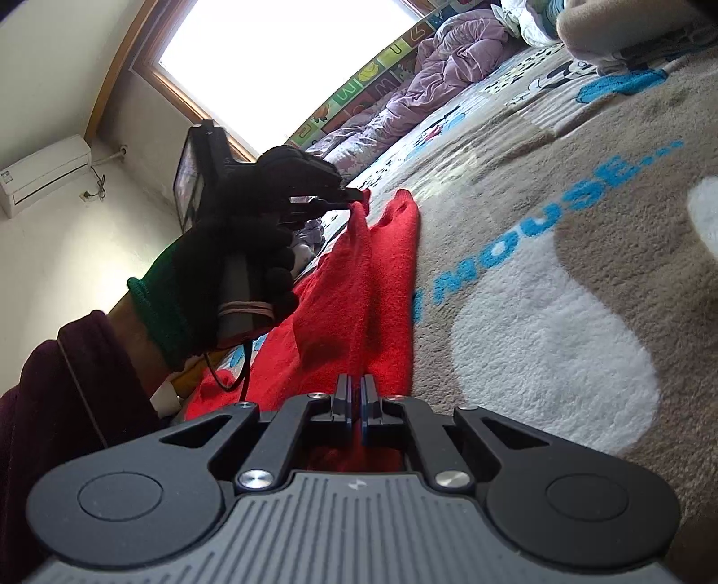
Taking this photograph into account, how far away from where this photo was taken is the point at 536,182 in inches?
7.65

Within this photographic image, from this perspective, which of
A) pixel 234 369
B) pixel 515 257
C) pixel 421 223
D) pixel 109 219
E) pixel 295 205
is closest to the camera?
pixel 515 257

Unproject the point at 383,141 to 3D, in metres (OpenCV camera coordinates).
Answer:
(0.122, -0.703, 1.327)

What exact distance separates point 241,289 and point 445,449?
18.3 centimetres

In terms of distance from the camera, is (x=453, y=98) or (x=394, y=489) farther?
(x=453, y=98)

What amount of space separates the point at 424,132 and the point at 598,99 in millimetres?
773

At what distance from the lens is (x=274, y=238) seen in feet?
0.766

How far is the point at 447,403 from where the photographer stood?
13.6cm

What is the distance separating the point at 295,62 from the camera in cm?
154.9

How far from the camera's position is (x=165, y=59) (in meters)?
1.591

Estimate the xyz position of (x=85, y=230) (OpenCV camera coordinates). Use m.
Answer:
(-1.798, -0.491, 1.652)

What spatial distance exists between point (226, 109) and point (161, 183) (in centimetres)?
80.6

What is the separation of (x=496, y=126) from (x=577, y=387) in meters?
0.401

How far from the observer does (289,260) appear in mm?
247

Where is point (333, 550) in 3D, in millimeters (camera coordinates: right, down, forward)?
(-3, 36, 39)

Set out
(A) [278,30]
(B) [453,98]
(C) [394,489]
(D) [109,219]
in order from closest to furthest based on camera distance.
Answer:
1. (C) [394,489]
2. (B) [453,98]
3. (A) [278,30]
4. (D) [109,219]

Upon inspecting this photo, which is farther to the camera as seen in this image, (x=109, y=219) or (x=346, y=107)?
(x=109, y=219)

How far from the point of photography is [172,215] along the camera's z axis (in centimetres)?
225.6

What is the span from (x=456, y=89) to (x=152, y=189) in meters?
2.276

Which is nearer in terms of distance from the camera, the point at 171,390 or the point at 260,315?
the point at 260,315

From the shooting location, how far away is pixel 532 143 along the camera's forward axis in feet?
0.789

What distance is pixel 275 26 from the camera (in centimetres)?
142.0

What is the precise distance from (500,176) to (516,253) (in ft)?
0.404
